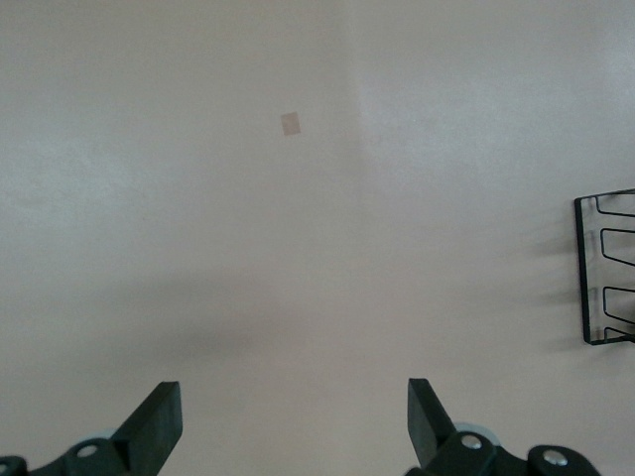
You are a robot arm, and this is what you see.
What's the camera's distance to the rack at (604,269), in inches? 22.7
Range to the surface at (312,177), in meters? 0.554
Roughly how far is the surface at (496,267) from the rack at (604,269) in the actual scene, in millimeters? 166
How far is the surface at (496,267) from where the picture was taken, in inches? 22.6
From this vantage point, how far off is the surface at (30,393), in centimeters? 58.4
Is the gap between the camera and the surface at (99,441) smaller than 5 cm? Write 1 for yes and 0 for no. 0
